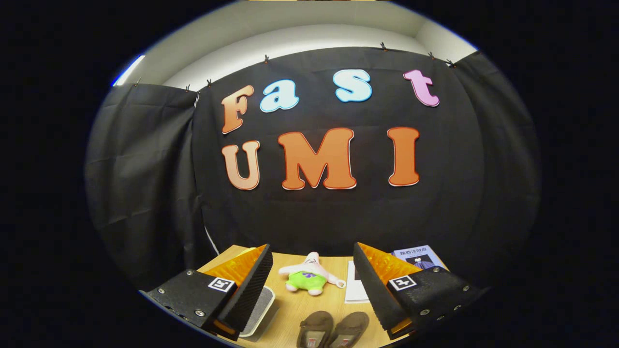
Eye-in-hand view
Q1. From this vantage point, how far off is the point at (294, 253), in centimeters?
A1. approx. 84.5 cm

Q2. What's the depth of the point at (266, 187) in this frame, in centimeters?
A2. approx. 84.4 cm

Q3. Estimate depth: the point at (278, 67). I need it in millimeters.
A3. approx. 752 mm

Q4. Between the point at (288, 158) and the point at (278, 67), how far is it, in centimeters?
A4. approx. 71.7 cm

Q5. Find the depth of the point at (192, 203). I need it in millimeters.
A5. approx. 907 mm

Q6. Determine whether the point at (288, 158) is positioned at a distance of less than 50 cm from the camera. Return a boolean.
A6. false

